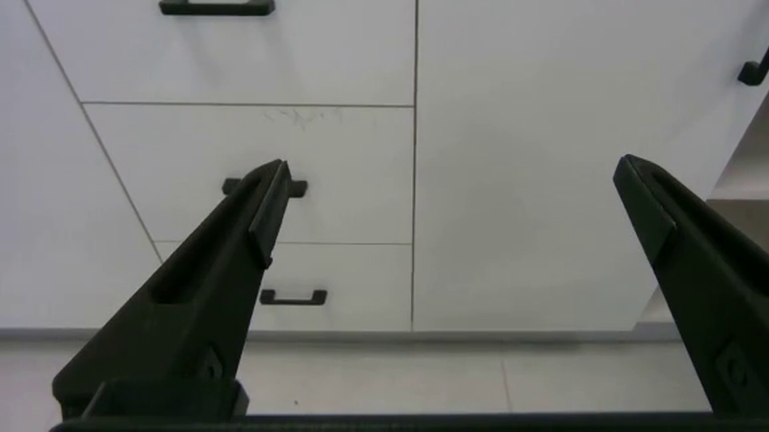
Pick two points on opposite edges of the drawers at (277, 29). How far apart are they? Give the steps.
Physical size ≈ 37.6 cm
Edge pixels: (44, 29), (413, 29)
Apparent size = 413 − 44 = 369 px
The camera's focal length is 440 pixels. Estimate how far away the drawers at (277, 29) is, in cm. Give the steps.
Distance = focal length × physical size ÷ apparent size = 440 × 37.6 ÷ 369 = 44.8 cm
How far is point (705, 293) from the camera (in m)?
0.091
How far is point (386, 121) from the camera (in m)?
0.503
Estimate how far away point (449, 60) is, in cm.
45.9
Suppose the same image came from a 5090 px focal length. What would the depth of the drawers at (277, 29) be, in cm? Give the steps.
Distance = focal length × physical size ÷ apparent size = 5090 × 37.6 ÷ 369 = 518.7 cm
